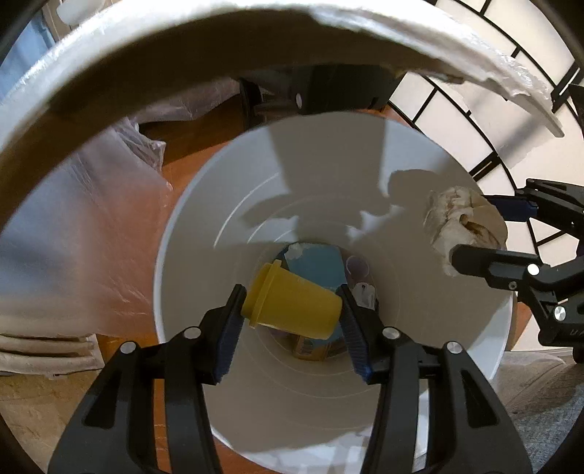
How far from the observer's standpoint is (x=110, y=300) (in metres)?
0.311

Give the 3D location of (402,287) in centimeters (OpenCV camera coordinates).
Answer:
(14.0, 6.2, 25.3)

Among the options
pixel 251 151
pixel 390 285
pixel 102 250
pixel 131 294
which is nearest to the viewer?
pixel 251 151

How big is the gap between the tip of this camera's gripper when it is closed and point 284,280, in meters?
0.038

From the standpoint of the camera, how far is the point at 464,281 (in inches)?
6.79

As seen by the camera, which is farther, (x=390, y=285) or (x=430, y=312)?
(x=390, y=285)

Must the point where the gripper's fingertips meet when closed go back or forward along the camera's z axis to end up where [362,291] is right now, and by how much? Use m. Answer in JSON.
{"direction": "forward", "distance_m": 0.134}

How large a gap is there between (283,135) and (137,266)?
18.92 inches

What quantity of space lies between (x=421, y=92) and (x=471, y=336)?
1.255 metres

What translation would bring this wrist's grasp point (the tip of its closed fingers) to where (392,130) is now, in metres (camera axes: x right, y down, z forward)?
(0.077, -0.117, 0.014)

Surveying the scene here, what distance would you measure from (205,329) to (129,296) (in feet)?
1.453

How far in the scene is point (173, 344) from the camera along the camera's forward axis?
0.065 m

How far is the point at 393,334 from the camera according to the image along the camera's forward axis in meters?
0.071

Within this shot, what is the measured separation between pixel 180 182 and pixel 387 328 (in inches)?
36.90

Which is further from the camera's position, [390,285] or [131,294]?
[131,294]

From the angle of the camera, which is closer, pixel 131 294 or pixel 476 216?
pixel 476 216

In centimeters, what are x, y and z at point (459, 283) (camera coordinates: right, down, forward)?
(17.2, 4.6, 17.9)

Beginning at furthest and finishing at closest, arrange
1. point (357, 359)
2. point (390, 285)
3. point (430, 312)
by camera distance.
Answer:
point (390, 285) > point (430, 312) > point (357, 359)

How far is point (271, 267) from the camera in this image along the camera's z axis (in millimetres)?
98

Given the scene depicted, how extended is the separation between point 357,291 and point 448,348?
209 millimetres

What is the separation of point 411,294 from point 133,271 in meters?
0.532

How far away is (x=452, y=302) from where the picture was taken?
18.0 cm

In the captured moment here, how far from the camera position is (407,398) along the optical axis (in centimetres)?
4.4

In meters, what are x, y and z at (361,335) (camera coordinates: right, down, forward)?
(0.026, 0.036, 0.075)

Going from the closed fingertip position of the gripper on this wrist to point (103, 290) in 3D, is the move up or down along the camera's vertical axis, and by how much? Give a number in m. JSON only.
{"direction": "down", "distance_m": 0.061}

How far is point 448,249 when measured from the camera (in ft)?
0.292

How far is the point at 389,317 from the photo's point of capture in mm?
265
